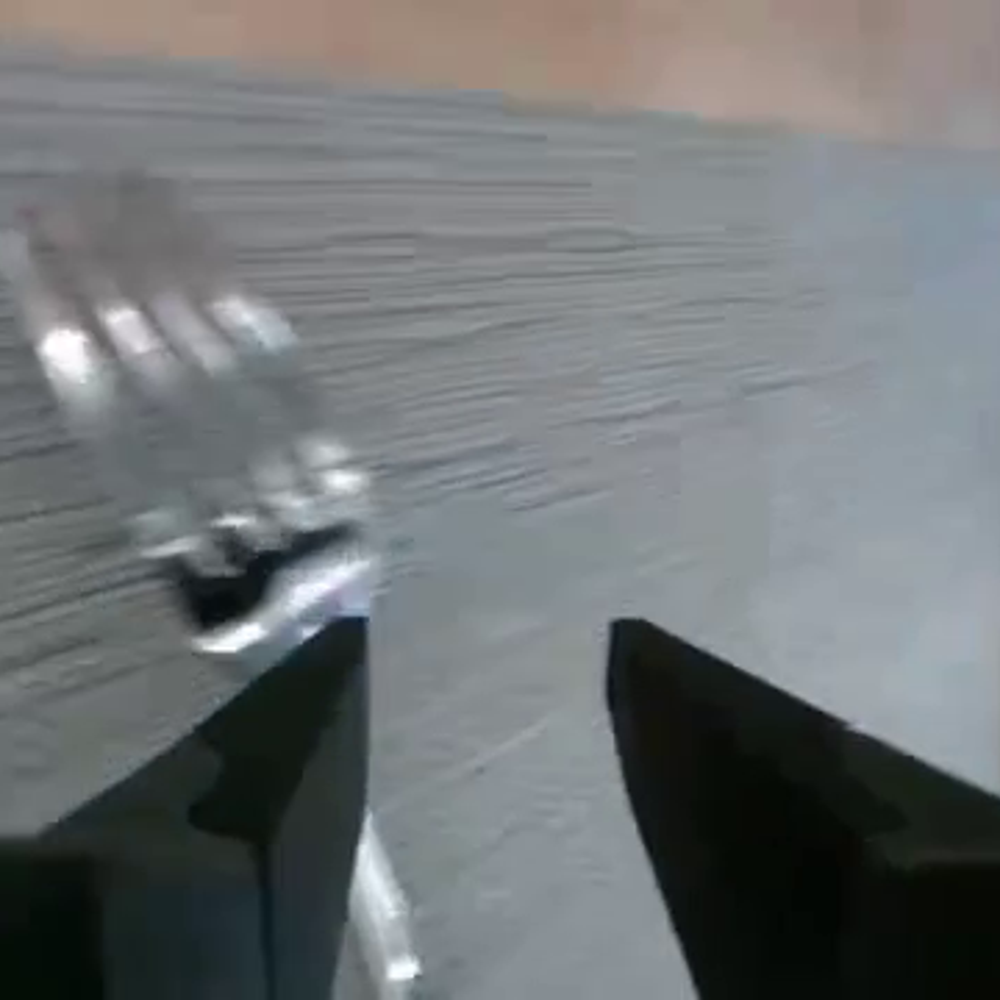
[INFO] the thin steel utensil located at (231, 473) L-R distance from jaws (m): 0.039 to the left
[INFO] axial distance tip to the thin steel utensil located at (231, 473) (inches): 1.3
